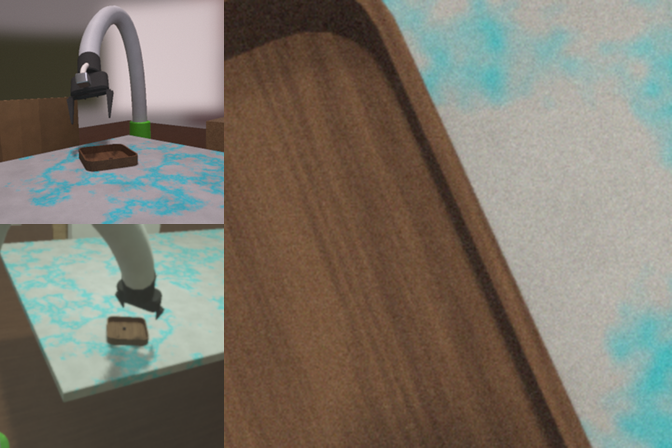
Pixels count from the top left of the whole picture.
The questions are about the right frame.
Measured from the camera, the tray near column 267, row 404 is 7 inches away.
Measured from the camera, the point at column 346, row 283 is 7 inches away.
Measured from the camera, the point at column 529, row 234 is 7 inches away.
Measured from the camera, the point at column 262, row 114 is 7 inches away.
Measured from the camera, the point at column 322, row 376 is 7 inches away.
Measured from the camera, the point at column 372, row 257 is 7 inches away.
